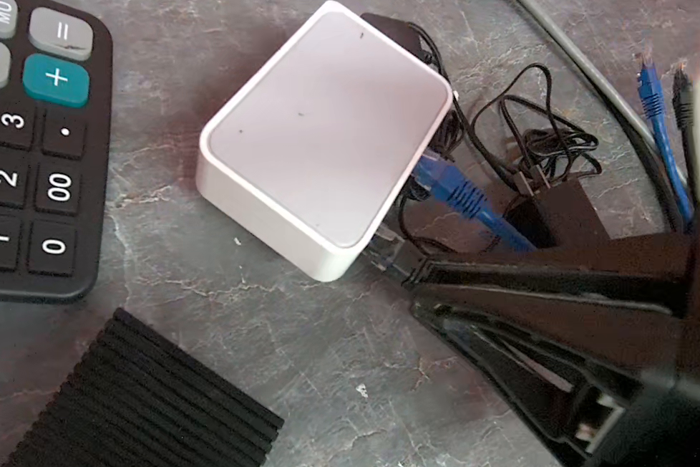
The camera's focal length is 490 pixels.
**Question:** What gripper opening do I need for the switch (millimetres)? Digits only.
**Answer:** 70

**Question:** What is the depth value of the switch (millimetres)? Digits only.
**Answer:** 185

